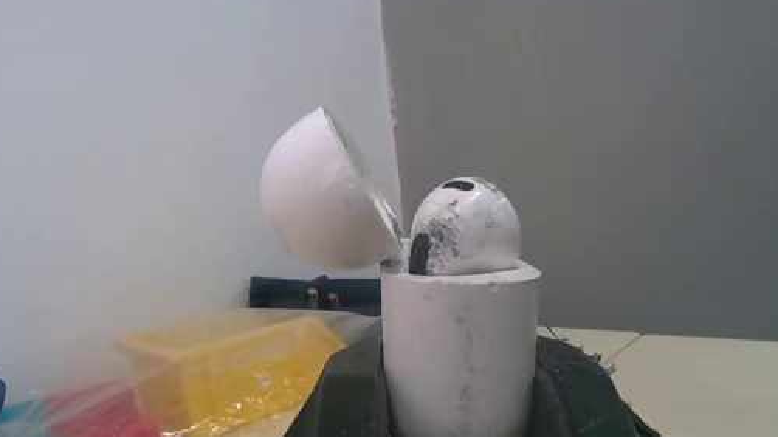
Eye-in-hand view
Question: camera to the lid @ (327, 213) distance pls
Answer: 3.0 in

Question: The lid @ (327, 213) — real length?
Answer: 0.8 in

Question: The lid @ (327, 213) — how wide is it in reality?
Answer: 0.5 in

